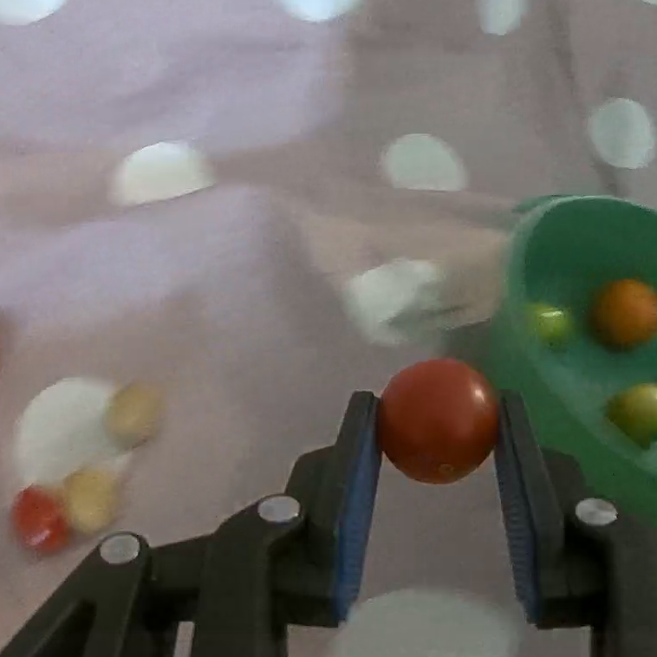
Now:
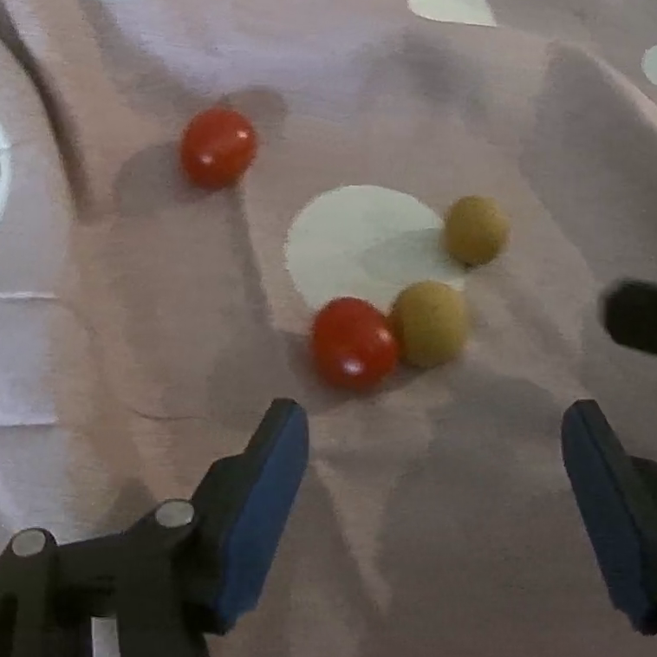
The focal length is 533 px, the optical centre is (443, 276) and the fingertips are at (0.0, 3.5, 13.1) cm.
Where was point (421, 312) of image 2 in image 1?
[83, 491]
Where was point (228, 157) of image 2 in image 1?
out of view
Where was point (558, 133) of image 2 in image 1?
[235, 291]
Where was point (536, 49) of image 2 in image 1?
[221, 207]
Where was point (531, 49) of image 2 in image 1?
[216, 209]
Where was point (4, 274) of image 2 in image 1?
out of view
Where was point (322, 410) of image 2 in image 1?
[27, 567]
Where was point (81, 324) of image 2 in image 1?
out of view
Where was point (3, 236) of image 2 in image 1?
out of view
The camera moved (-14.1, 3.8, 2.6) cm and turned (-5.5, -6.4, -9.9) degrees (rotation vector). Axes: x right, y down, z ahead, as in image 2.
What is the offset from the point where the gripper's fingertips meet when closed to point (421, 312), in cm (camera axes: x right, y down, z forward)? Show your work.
Match in image 1: (83, 491)
Lens distortion: too large to triangulate
Depth ≈ 16.6 cm
Right of the camera = (x − centre x) × depth ÷ focal length = (421 − 443) × 16.6 ÷ 533 = -0.7 cm
Down from the camera = (y − centre y) × depth ÷ focal length = (312 − 276) × 16.6 ÷ 533 = 1.1 cm
From the fingertips = (right, down, depth) − fingertips = (-0.7, 1.1, 16.6) − (0.0, 3.5, 13.1) = (-0.7, -2.4, 3.5) cm
Is that point where the fingertips would close? no
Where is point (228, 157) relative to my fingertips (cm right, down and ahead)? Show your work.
Match in image 1: out of view, so can't triangulate
Depth ≈ 18.6 cm
Right of the camera ≈ -8.1 cm
Down from the camera ≈ -4.5 cm
From the fingertips = (right, down, depth) − fingertips = (-8.1, -4.5, 18.6) − (0.0, 3.5, 13.1) = (-8.1, -8.0, 5.5) cm
Is that point where the fingertips would close? no
